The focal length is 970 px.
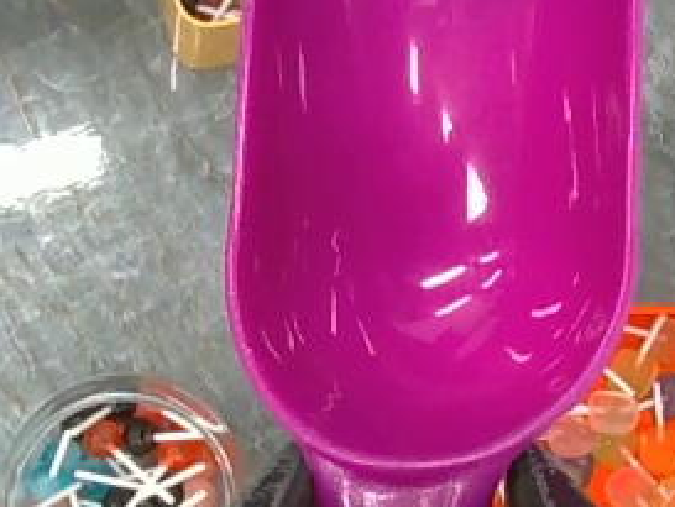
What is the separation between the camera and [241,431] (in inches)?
15.58

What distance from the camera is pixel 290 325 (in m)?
0.14

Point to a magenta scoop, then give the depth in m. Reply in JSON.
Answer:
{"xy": [433, 159], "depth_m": 0.152}

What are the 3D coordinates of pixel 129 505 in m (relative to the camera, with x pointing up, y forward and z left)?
(-0.094, 0.360, 0.077)

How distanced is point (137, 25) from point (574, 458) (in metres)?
0.26

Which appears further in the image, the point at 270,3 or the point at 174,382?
the point at 174,382

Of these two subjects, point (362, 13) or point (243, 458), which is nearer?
point (362, 13)

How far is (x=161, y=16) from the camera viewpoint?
16.27 inches

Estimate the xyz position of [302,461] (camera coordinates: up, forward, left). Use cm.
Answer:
(-2.9, 13.3, 0.5)

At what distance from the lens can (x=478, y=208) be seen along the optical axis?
5.85 inches

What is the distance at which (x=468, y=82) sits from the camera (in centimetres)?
15.3

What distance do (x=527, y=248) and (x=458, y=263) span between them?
0.43 inches

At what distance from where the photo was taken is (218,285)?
40.2 cm

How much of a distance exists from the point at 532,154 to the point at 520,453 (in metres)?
0.05

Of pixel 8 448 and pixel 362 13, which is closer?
pixel 362 13

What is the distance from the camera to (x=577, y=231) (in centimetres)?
13.9

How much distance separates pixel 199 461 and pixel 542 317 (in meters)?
0.26

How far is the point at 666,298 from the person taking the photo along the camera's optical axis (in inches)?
17.20
